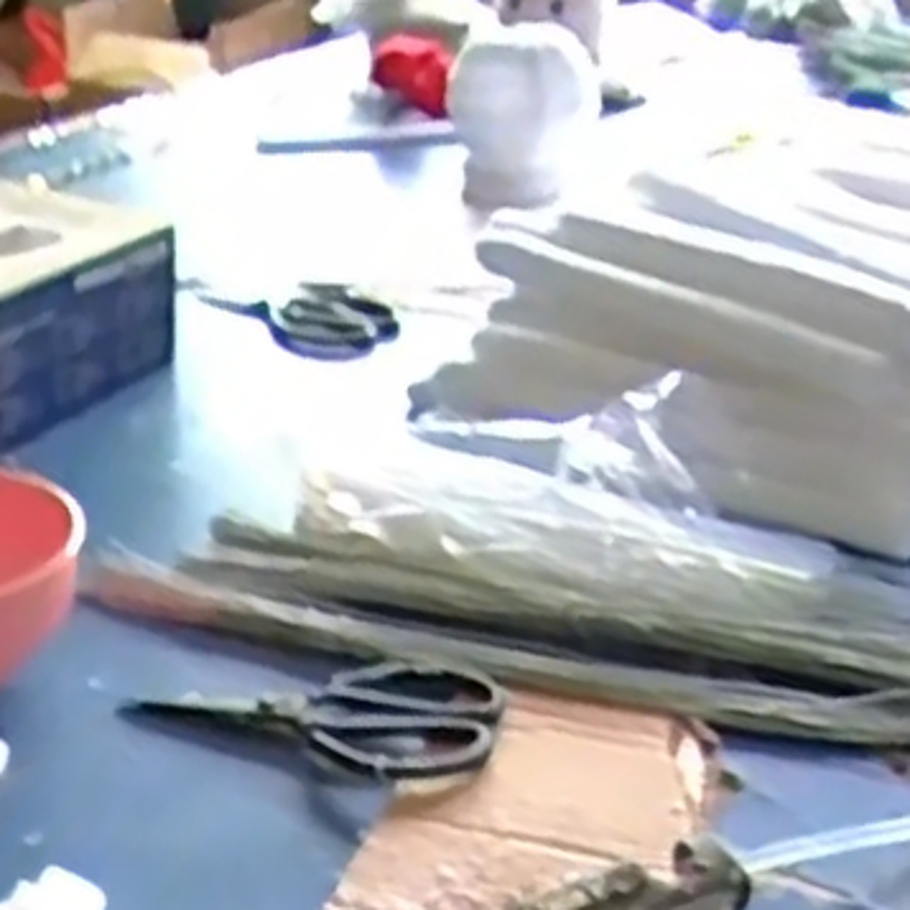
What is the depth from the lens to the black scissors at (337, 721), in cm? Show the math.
Edges: (123, 709), (504, 709)
Actual size across the line of sight ~ 19.1 cm
Size in pixels = 504 - 123 = 381 px
Focal length ~ 1600 px
Depth = focal length * actual size / size in pixels = 1600 * 19.1 / 381 = 80.2 cm
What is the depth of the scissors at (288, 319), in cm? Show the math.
Edges: (184, 286), (398, 333)
Actual size across the line of sight ~ 18.4 cm
Size in pixels = sqrt((398 - 184)**2 + (333 - 286)**2) = 219 px
Depth = focal length * actual size / size in pixels = 1600 * 18.4 / 219 = 134.4 cm
